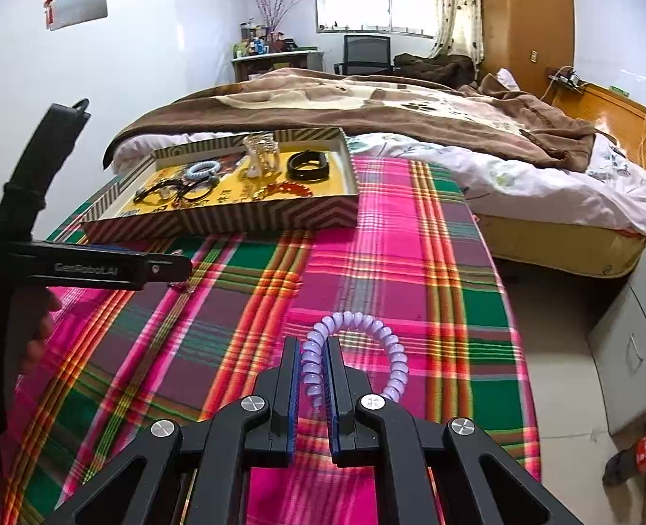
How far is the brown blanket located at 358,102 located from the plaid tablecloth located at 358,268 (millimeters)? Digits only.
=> 950
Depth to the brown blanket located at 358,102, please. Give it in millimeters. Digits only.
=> 965
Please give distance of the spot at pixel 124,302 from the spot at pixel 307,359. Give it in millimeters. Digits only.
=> 189
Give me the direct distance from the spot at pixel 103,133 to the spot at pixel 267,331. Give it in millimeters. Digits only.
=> 1691
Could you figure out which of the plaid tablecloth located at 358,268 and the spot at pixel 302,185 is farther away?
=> spot at pixel 302,185
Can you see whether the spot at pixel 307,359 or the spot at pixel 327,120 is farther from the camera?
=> spot at pixel 327,120
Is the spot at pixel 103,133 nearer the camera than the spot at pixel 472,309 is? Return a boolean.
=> false
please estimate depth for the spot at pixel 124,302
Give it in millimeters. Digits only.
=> 210
